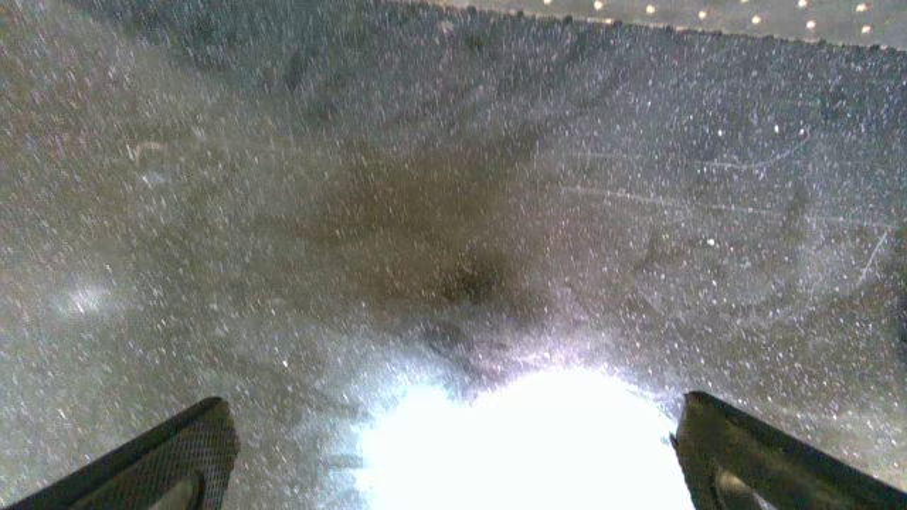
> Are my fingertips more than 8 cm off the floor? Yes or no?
Yes.
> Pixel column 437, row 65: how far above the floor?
Its height is 0.0 cm.
